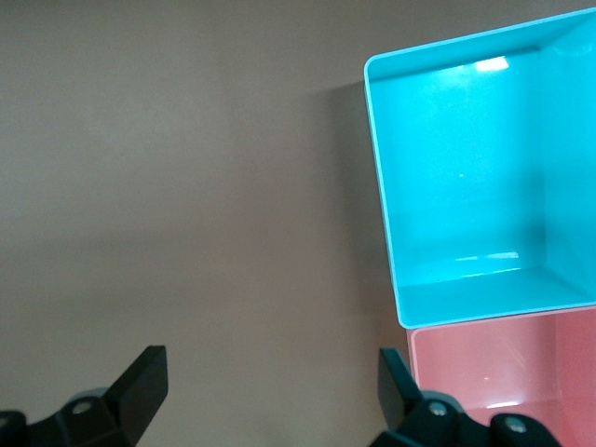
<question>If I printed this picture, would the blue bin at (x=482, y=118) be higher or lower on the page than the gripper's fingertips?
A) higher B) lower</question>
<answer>A)</answer>
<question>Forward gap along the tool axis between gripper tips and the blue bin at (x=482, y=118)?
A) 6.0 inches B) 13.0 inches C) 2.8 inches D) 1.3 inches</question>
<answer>B)</answer>
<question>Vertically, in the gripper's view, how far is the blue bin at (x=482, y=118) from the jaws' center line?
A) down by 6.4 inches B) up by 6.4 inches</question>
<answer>B)</answer>
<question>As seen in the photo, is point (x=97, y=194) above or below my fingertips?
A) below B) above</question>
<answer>B)</answer>
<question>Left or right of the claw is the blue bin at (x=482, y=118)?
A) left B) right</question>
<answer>B)</answer>
